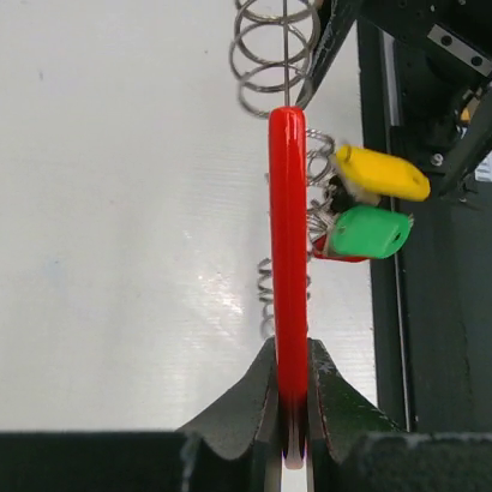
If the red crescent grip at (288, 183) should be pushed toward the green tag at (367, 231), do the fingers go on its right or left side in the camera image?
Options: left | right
left
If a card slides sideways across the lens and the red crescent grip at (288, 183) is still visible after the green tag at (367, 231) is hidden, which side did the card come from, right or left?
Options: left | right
right
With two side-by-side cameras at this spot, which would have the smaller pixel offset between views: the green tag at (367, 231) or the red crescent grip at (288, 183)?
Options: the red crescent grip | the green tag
the green tag
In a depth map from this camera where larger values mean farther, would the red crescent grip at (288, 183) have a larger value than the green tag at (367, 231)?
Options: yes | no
no
